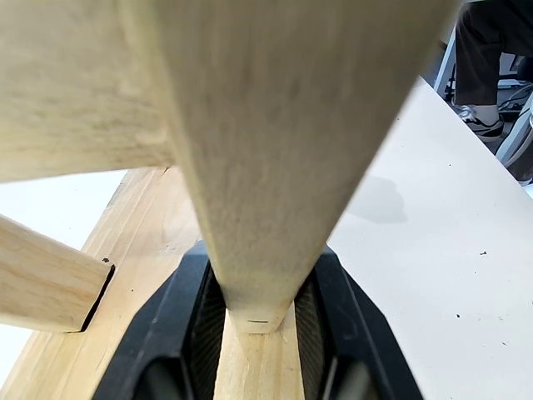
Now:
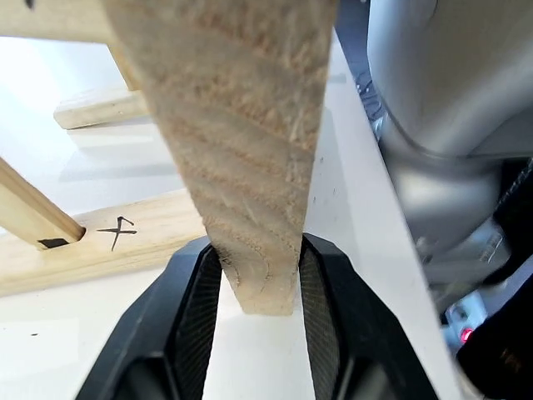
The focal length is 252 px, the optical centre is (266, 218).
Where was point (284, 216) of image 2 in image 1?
moved
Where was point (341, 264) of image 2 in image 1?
on the gripper
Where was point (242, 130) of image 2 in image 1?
moved
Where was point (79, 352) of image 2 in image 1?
out of view
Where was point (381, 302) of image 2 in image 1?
on the gripper
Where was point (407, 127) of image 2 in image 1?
out of view
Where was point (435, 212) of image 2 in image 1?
out of view
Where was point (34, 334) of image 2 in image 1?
out of view
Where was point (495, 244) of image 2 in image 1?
out of view
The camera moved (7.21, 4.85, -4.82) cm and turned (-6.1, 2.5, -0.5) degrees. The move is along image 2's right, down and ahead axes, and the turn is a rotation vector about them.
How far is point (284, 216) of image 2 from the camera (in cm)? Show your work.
Match in image 1: it moved, so can't triangulate
Estimated depth ≈ 6.6 cm
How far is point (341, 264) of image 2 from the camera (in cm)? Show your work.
Match in image 1: it moves with the camera, so can't triangulate
Estimated depth ≈ 7.2 cm
